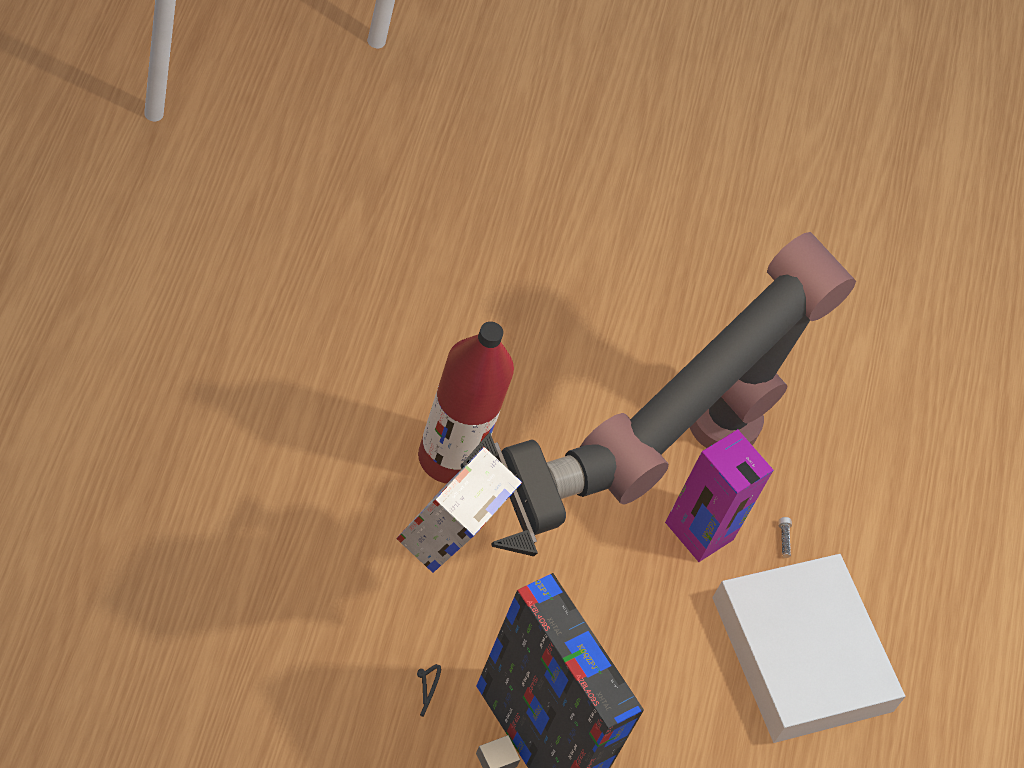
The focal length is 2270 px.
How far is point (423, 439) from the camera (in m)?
3.078
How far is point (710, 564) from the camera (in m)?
3.113
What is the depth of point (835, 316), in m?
3.390
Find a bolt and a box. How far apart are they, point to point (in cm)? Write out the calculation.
Bolt: pixel (785, 535), depth ≈ 314.5 cm
Box: pixel (807, 647), depth ≈ 301.3 cm
Offset in the image plane ≈ 14.1 cm
Depth offset = 314.5 − 301.3 = 13.2 cm
Straight-line distance = √(offset in the image plane² + depth offset²) = √(14.1² + 13.2²) = 19.3 cm
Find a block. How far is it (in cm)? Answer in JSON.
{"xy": [498, 754], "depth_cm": 287.1}
